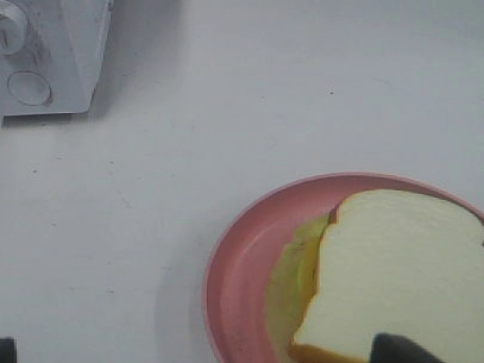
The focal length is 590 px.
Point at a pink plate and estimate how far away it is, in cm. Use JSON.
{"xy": [245, 256], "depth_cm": 41.9}
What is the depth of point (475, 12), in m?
0.606
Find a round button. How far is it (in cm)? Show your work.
Pixel: (29, 87)
Endpoints: (8, 88), (50, 88)
Apparent span = 50 − 8 = 42 px
Physical span ≈ 3.5 cm
Depth = focal length × physical span ÷ apparent span = 590 × 3.5 ÷ 42 = 49.2 cm
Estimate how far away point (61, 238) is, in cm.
45.9
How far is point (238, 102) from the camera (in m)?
0.543
